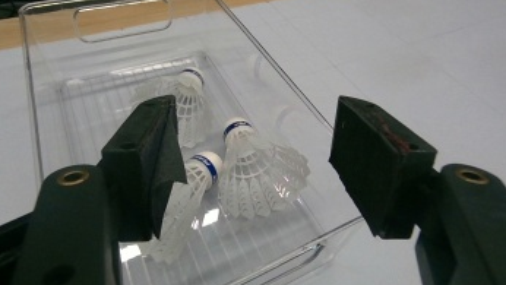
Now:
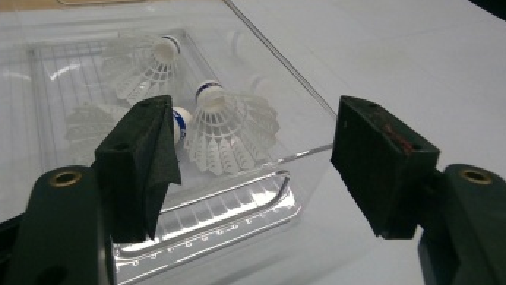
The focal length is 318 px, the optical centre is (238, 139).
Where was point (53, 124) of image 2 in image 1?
hidden
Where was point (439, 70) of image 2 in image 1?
[469, 78]
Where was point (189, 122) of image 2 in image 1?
[220, 168]
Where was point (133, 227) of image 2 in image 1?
on the gripper
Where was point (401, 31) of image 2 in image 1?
[427, 33]
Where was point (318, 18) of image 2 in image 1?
[339, 24]
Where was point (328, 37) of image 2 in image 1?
[351, 47]
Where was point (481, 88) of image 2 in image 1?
out of view
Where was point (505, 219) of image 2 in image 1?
on the gripper
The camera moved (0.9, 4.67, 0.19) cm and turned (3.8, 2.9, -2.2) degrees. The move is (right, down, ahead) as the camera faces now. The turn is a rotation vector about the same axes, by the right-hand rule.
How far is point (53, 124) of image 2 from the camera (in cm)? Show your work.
Same point in image 1: hidden, so can't triangulate
Estimated depth ≈ 23.5 cm
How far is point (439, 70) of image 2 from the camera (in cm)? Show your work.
Same point in image 1: (469, 78)
Lens distortion: small
Corrected for the turn = (469, 78) rotated by (-3.8, -2.9, 2.2) degrees = (445, 110)
Parallax in y = 110 - 70 = 40 px
Pixels from centre = 110 - 139 = -29 px
Depth = (focal length * move down - pixels from centre * move ahead) / parallax = (318 * 4.67 - (-29) * 0.19) / 40 = (1485.06 - (-5.51)) / 40 = 1490.57 / 40 = 37.3 cm
